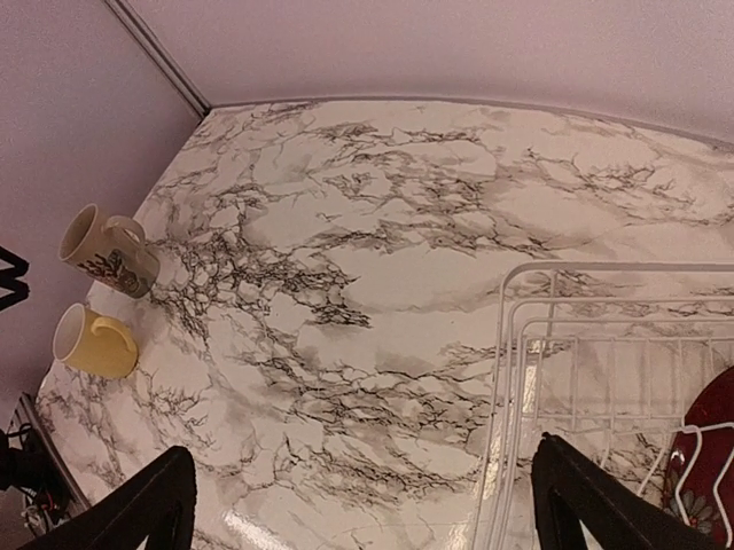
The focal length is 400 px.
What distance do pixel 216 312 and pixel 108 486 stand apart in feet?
0.934

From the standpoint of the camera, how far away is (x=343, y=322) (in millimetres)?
387

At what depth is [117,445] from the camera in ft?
1.373

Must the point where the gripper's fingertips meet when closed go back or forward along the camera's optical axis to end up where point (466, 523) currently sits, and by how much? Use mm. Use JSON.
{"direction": "forward", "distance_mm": 164}

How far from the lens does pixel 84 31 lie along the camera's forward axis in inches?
20.75

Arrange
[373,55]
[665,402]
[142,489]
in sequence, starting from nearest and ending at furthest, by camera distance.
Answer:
1. [142,489]
2. [665,402]
3. [373,55]

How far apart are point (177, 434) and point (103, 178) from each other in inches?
21.37

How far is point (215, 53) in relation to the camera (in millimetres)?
622

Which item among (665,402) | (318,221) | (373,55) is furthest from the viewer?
(373,55)

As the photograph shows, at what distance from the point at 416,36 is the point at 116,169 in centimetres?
61.5

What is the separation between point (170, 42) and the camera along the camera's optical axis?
63.9cm

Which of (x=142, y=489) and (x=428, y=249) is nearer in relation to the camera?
(x=142, y=489)

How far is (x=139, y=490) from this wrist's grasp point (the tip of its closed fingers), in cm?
5.5

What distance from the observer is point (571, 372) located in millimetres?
284

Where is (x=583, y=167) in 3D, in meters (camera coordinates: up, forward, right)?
(0.112, 0.366, 0.241)

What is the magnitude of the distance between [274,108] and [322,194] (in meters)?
0.271

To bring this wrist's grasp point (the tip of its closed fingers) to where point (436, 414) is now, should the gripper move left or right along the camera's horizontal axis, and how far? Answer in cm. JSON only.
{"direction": "right", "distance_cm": 6.4}

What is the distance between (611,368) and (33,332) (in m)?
0.883

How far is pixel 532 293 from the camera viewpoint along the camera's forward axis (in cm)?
32.8

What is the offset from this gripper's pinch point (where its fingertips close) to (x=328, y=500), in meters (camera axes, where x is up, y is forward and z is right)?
(-0.146, 0.211, -0.026)

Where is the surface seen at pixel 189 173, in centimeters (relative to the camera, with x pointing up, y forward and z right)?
(17.7, 64.9, -30.0)

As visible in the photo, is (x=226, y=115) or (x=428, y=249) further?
(x=226, y=115)

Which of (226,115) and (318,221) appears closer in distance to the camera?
(318,221)

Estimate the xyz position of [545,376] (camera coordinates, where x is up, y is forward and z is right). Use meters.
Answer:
(-0.085, 0.291, 0.153)

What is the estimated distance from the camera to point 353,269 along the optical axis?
1.355 ft

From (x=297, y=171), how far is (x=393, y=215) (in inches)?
6.93

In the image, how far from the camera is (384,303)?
380 millimetres
